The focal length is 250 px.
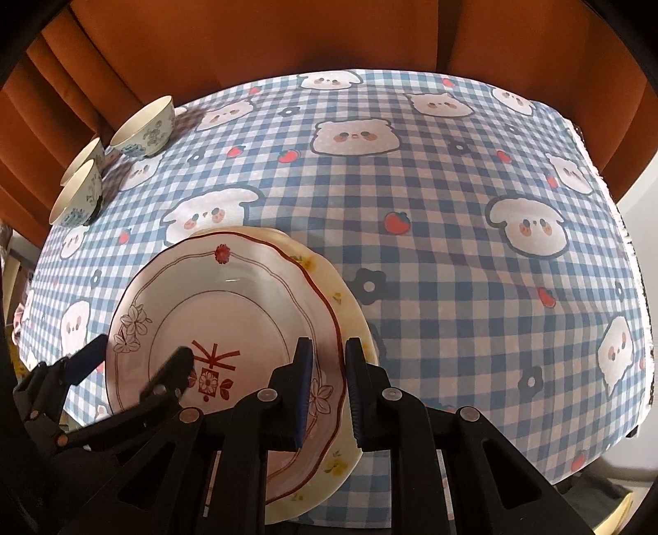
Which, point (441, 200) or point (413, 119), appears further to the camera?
point (413, 119)

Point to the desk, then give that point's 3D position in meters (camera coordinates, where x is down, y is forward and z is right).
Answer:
[452,255], at (-0.022, 0.188, 0.102)

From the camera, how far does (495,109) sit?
272 mm

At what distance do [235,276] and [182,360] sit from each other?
58mm

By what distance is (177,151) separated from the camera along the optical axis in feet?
0.977

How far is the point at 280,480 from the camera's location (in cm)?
10.1

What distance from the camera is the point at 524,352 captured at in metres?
0.151

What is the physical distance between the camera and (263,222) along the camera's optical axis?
0.213 meters

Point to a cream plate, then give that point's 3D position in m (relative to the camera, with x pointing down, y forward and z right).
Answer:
(350,312), at (0.013, 0.112, 0.010)

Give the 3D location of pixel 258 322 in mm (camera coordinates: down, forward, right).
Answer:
(22, 137, -39)

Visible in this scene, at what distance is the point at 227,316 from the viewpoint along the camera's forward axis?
14.3 centimetres

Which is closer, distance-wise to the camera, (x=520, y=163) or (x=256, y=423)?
(x=256, y=423)

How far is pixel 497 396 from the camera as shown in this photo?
0.144 m

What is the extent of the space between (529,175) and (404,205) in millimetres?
191

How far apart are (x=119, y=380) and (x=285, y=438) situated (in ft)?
0.442

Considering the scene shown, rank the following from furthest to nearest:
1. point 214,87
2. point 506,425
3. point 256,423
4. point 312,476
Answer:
1. point 214,87
2. point 506,425
3. point 312,476
4. point 256,423

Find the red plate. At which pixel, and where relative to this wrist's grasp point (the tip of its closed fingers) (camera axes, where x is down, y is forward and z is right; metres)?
(230, 304), offset (-0.023, 0.014, -0.058)

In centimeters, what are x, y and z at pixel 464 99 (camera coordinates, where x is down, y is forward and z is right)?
(-29.4, 28.3, 22.0)

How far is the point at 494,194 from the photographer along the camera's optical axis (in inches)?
8.21

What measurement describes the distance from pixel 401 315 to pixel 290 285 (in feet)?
0.298
